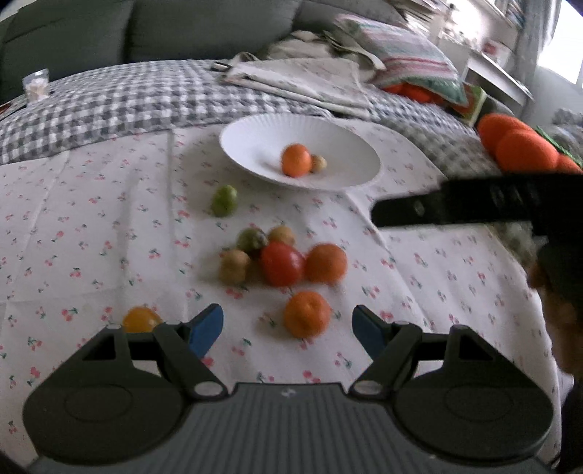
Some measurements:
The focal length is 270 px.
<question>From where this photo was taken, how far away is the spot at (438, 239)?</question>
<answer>30.3cm</answer>
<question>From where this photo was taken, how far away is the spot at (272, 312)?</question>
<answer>21.1cm</answer>
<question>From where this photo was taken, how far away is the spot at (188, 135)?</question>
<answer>38.7cm</answer>
